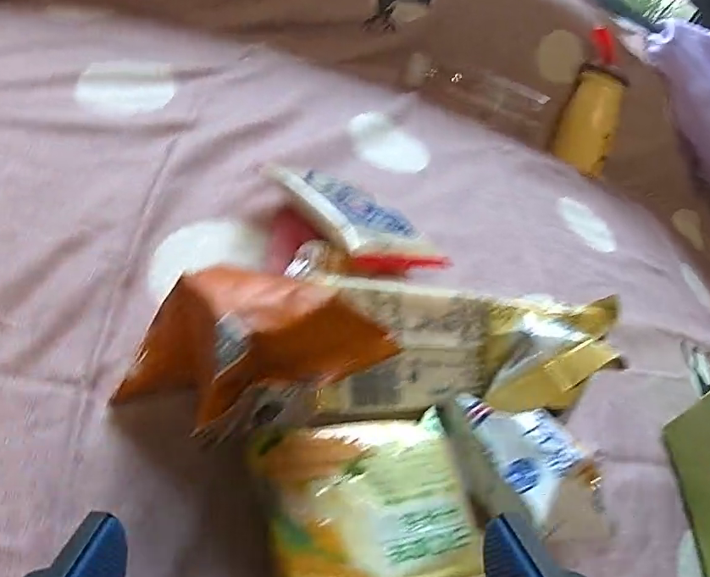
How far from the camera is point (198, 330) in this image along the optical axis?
5.92 inches

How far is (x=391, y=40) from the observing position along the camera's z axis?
1.661 ft

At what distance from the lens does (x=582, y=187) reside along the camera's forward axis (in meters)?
0.505

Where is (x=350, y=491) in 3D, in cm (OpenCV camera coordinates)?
(-0.1, 6.8, 16.7)

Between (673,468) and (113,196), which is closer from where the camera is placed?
(113,196)

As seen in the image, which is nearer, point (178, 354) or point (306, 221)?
point (178, 354)

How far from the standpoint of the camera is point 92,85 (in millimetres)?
298

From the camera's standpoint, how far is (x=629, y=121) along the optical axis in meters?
0.564

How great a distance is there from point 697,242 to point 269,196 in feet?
2.111

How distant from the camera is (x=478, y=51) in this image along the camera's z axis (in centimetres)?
51.8

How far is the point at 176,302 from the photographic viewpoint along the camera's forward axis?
6.23 inches

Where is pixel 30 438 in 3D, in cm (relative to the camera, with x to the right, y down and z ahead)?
(-11.1, 4.8, 14.8)

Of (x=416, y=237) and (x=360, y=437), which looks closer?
(x=360, y=437)

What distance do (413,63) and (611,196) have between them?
256 millimetres

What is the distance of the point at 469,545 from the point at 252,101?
1.016 ft

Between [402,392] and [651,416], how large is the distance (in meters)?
0.201

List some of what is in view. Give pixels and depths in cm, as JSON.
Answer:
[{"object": "yellow-green packet", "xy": [367, 521], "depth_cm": 16.0}, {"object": "gold bag", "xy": [554, 344], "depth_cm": 20.4}, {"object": "long pale packet", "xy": [419, 336], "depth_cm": 21.9}, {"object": "white-blue packet", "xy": [529, 462], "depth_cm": 16.5}, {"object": "orange bag", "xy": [250, 344], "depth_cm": 14.2}, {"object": "small white box", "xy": [359, 217], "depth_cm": 25.5}]

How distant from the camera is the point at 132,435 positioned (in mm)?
166
